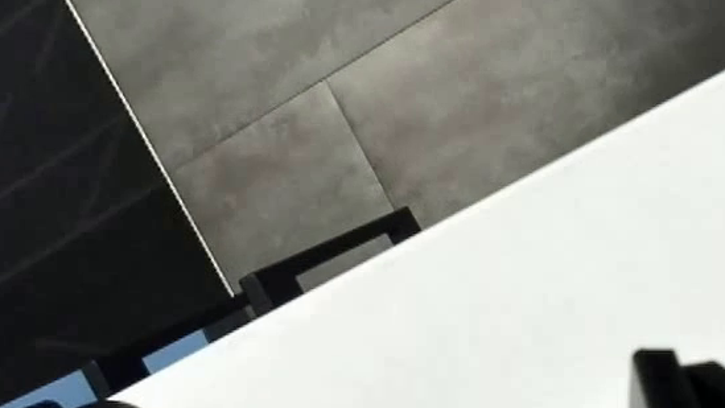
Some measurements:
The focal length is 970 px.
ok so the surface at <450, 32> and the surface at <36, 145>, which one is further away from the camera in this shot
The surface at <36, 145>
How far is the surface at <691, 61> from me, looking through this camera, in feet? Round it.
4 feet
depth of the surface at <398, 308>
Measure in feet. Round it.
1 foot
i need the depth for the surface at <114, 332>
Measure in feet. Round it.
5 feet
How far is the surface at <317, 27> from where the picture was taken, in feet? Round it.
4 feet
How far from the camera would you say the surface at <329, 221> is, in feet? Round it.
4 feet
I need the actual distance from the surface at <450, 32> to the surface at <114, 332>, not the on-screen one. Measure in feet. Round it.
2 feet
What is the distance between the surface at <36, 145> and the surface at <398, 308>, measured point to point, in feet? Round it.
4 feet
